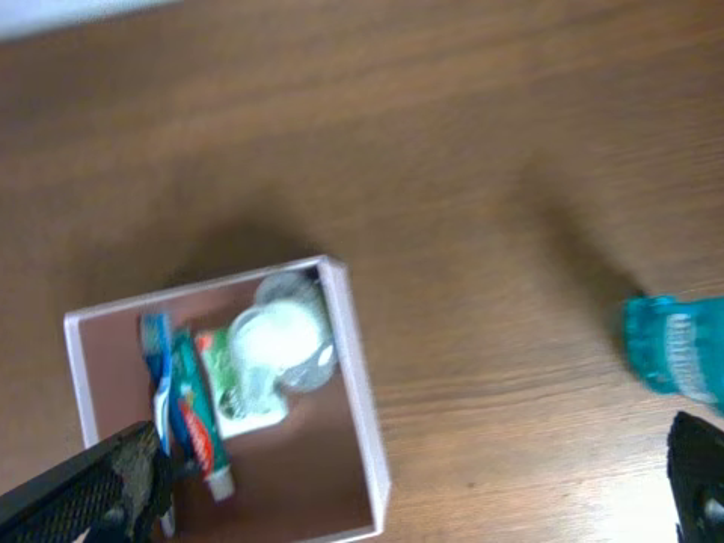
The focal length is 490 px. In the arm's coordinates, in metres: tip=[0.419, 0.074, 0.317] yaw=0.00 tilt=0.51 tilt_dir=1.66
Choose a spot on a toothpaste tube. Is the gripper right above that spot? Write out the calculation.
Toothpaste tube: at (187, 382)
Where the gripper would land: (417, 340)
Offset right in the picture ≈ -0.194 m
Offset up in the picture ≈ -0.036 m
Picture right, in the arm's axes = (cos(yaw), sin(yaw)) = (cos(0.00), sin(0.00)) = (1.000, 0.000)
Picture up, in the arm's axes = (-sin(yaw), cos(yaw)) = (0.000, 1.000)
Move = offset right * picture right + offset up * picture up = -0.194 * (1.000, 0.000) + (-0.036) * (0.000, 1.000) = (-0.194, -0.036) m
Goal = tip + move = (0.419, 0.074) + (-0.194, -0.036) = (0.225, 0.038) m
Length of the move = sqrt((-0.194)^2 + (-0.036)^2) = 0.197 m
Lined up (within 0.02 m)? 0.197 >= 0.02, so no
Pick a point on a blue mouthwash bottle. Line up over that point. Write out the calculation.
Blue mouthwash bottle: at (708, 349)
Where the gripper would land: (417, 340)
Offset right in the picture ≈ 0.179 m
Offset up in the picture ≈ 0.004 m
Picture right, in the arm's axes = (cos(yaw), sin(yaw)) = (cos(0.00), sin(0.00)) = (1.000, 0.000)
Picture up, in the arm's axes = (-sin(yaw), cos(yaw)) = (0.000, 1.000)
Move = offset right * picture right + offset up * picture up = 0.179 * (1.000, 0.000) + 0.004 * (0.000, 1.000) = (0.179, 0.004) m
Goal = tip + move = (0.419, 0.074) + (0.179, 0.004) = (0.598, 0.078) m
Length of the move = sqrt(0.179^2 + 0.004^2) = 0.179 m
Lined up before moving (within 0.02 m)? 0.179 >= 0.02, so no
